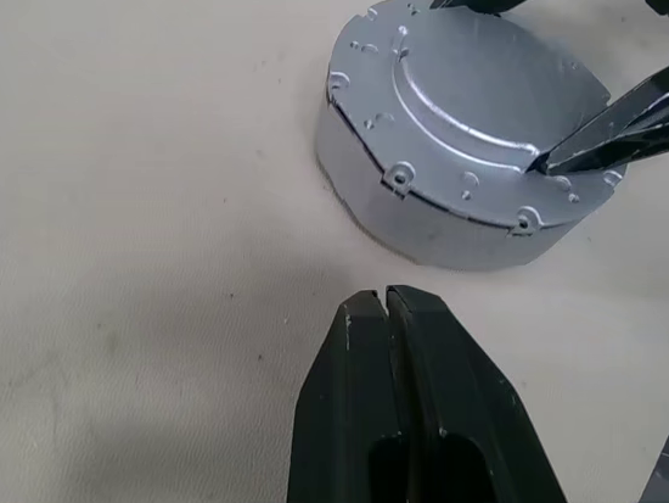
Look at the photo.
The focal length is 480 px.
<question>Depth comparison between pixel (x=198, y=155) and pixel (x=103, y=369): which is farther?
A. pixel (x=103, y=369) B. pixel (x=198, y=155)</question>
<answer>B.</answer>
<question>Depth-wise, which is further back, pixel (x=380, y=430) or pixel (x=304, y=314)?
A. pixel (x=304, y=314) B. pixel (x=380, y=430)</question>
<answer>A.</answer>
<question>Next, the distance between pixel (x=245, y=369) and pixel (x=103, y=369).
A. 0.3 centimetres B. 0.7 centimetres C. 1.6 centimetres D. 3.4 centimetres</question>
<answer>D.</answer>
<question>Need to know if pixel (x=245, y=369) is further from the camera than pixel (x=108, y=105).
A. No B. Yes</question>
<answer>A.</answer>
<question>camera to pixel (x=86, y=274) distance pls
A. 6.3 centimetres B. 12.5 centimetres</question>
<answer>B.</answer>
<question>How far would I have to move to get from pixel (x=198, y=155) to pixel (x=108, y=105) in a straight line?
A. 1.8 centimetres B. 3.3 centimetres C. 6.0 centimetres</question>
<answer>B.</answer>
